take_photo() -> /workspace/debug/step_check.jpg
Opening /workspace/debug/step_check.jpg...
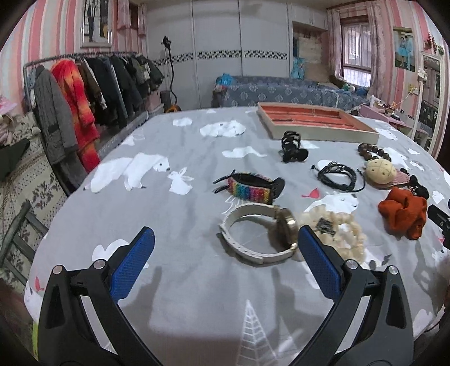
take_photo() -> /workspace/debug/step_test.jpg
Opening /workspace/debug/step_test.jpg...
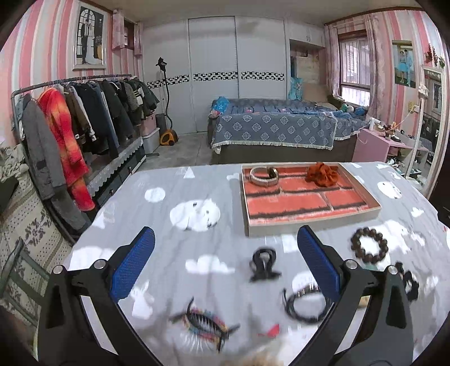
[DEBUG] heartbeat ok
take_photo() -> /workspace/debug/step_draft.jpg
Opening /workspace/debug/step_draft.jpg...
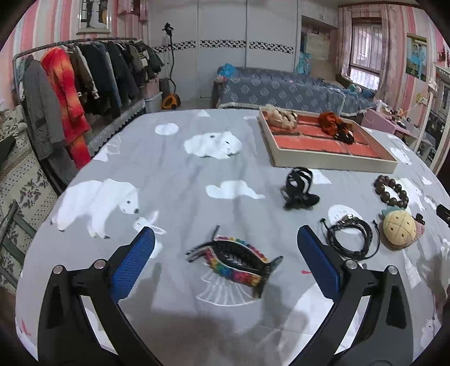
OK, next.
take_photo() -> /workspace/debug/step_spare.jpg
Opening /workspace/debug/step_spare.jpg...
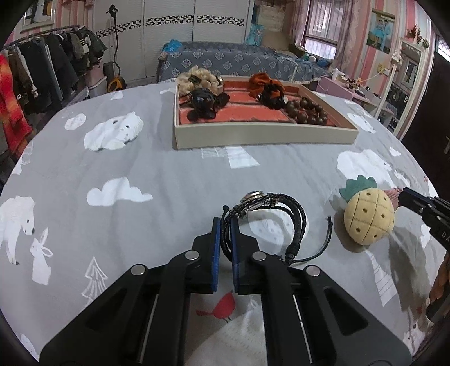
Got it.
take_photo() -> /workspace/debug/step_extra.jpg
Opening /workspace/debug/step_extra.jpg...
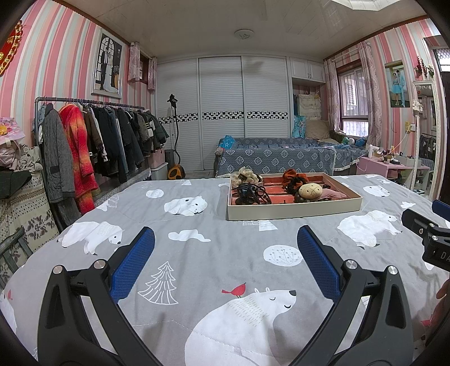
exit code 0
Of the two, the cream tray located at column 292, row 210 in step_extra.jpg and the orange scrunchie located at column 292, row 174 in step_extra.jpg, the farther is the orange scrunchie.
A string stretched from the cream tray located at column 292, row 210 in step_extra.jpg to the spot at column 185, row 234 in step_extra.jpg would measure 223 millimetres.
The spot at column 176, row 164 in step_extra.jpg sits 3444 millimetres from the camera.
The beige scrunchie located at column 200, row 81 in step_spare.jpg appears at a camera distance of 314 millimetres.
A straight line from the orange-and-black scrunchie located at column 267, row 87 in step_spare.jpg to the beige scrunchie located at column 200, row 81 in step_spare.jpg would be 140 millimetres long.
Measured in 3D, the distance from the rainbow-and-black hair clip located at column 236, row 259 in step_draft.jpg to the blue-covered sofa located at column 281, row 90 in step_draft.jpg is 1637 millimetres.
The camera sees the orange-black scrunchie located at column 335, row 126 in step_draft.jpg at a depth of 391 millimetres.
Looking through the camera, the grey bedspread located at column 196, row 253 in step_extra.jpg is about 258 millimetres away.
